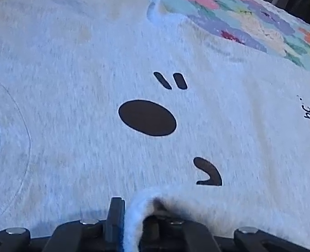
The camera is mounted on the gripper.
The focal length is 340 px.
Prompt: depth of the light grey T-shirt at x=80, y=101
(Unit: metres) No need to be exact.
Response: 0.27

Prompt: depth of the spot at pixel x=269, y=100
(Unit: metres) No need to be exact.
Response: 0.40

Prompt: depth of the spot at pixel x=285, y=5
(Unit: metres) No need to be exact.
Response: 1.26

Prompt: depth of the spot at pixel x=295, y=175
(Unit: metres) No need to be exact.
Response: 0.31

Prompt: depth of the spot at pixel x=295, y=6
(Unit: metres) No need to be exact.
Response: 1.20

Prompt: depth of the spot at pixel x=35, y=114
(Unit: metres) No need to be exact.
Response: 0.24

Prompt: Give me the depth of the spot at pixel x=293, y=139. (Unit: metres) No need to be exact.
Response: 0.36

